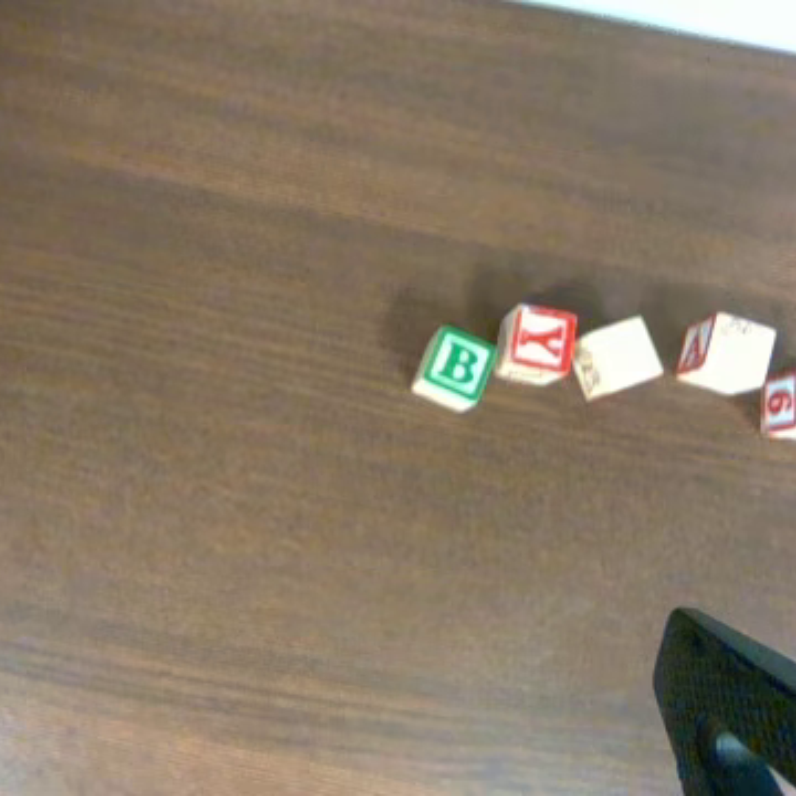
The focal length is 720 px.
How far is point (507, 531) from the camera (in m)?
0.37
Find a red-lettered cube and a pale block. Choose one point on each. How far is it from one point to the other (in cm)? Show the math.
Red-lettered cube: pixel (533, 343), depth ~ 35.1 cm
Pale block: pixel (615, 357), depth ~ 35.1 cm
Difference in the image plane ~ 4.1 cm
Depth difference = 35.1 - 35.1 = 0.0 cm
Straight-line distance = sqrt(difference in the image plane**2 + depth difference**2) = sqrt(4.1**2 + 0.0**2) = 4.1 cm
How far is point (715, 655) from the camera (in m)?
0.08
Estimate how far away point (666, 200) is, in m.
0.40
